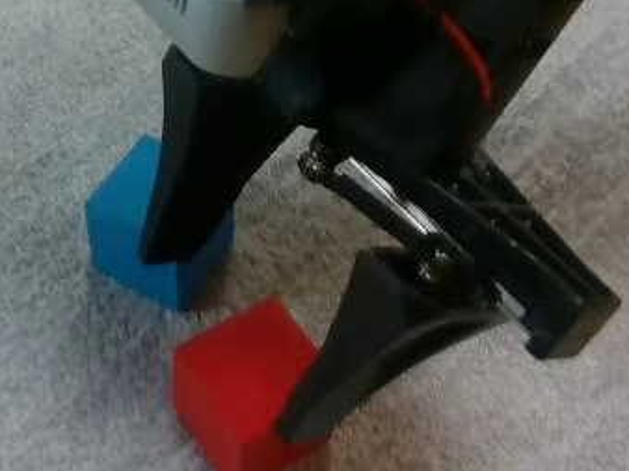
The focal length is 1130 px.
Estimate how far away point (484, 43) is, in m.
0.269
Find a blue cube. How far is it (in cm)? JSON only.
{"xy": [116, 209], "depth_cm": 40.0}
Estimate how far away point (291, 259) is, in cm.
40.6
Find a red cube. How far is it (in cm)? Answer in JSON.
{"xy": [235, 373], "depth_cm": 34.5}
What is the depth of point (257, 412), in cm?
33.6
